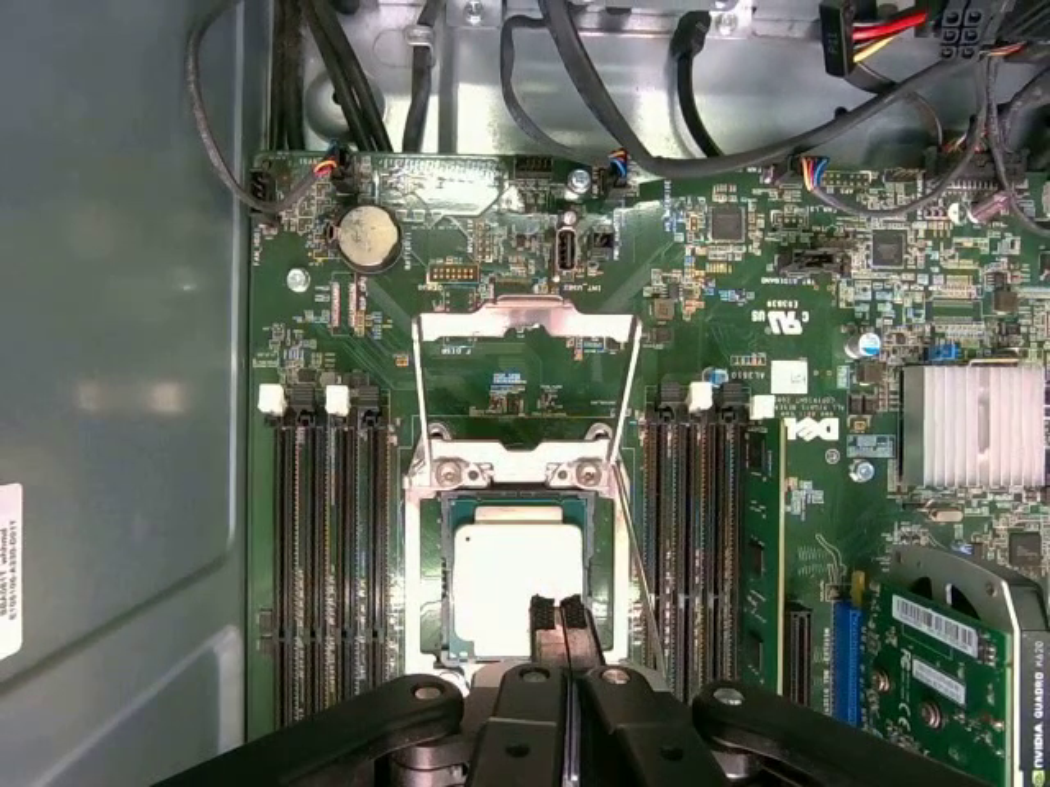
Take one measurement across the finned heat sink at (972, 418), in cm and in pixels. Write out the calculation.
Actual span ≈ 4.2 cm
Endpoints: (972, 364), (972, 487)
Span in pixels = 487 − 364 = 123 px
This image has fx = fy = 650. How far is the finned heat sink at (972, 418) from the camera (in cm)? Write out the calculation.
Distance from the camera = focal length × actual span / span in pixels = 650 × 4.2 / 123 = 22.2 cm
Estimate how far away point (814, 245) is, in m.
0.23
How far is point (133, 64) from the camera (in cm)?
15.2
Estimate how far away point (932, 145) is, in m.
0.23
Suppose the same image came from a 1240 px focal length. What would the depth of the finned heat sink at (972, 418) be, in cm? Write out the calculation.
Distance from the camera = focal length × actual span / span in pixels = 1240 × 4.2 / 123 = 42.3 cm
